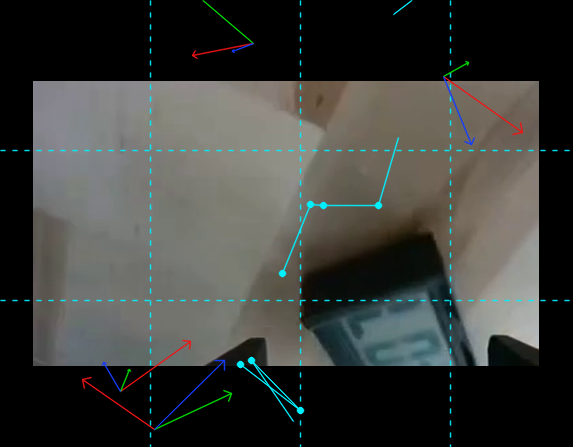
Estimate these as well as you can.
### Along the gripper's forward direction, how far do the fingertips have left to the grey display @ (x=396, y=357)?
7 mm

